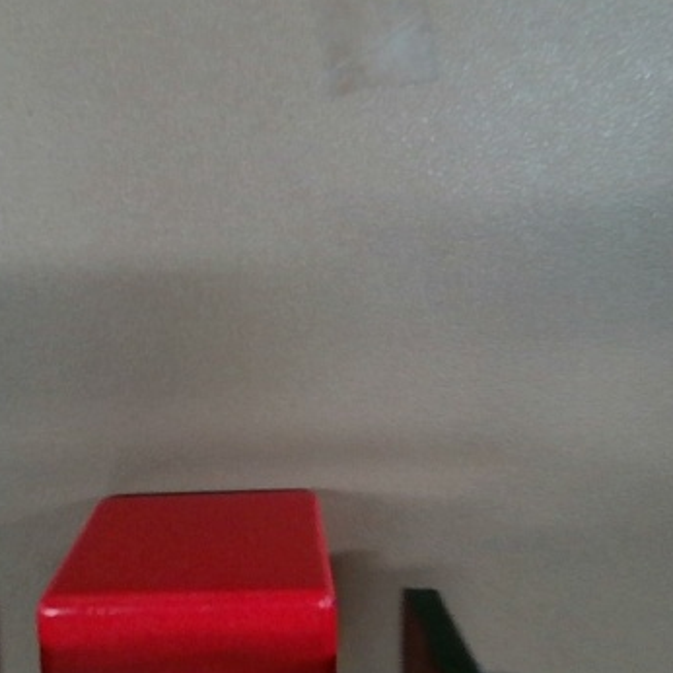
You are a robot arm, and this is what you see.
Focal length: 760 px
Q: Fingertips to the red block at (189, 631), what's the distance in m? Tell me briefly.
A: That's about 0.045 meters.
